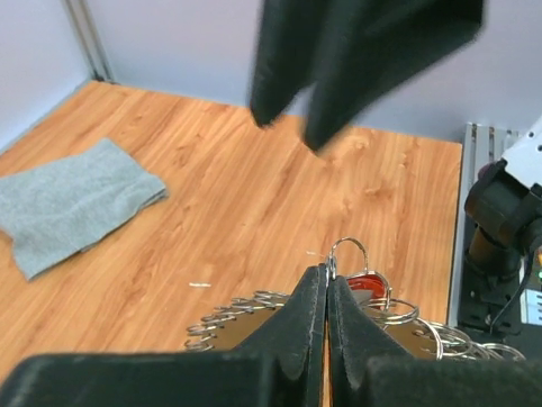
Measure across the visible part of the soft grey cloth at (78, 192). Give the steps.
Real size ~ 19.1 cm
Opposite edges: (5, 232), (135, 162)
Size in pixels = sqrt((135 - 5)**2 + (232 - 162)**2) = 148 px
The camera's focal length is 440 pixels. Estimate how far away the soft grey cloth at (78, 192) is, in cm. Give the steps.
Distance = focal length * real size / size in pixels = 440 * 19.1 / 148 = 56.8 cm
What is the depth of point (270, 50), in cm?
13.8
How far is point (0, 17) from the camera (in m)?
0.672
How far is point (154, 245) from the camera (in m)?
0.572
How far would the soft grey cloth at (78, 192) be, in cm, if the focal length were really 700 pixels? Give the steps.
Distance = focal length * real size / size in pixels = 700 * 19.1 / 148 = 90.3 cm
